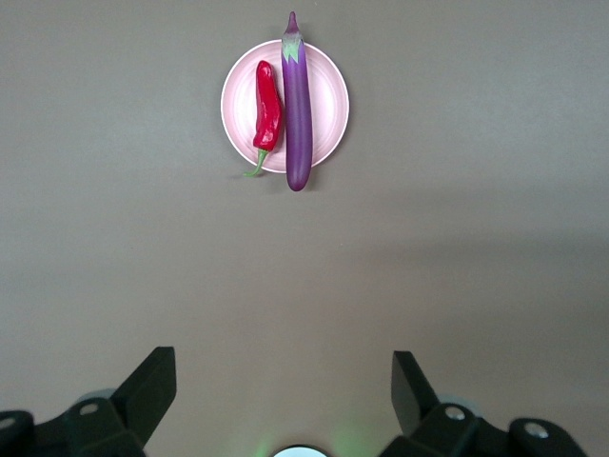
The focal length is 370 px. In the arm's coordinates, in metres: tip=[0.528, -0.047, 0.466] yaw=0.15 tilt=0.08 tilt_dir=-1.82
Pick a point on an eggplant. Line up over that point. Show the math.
Eggplant: at (297, 109)
Going straight down, the gripper lands at: (310, 225)
Offset right in the picture ~ -0.014 m
Offset up in the picture ~ 0.179 m
Picture right, in the arm's axes = (cos(yaw), sin(yaw)) = (cos(0.15), sin(0.15)) = (0.989, 0.149)
Picture up, in the arm's axes = (-sin(yaw), cos(yaw)) = (-0.149, 0.989)
Move = offset right * picture right + offset up * picture up = -0.014 * (0.989, 0.149) + 0.179 * (-0.149, 0.989) = (-0.041, 0.175) m
New position = tip + move = (0.528, -0.047) + (-0.041, 0.175) = (0.487, 0.128) m
Length of the move = sqrt((-0.041)**2 + 0.175**2) = 0.180 m
Lined up already (within 0.02 m)? 0.180 >= 0.02, so no
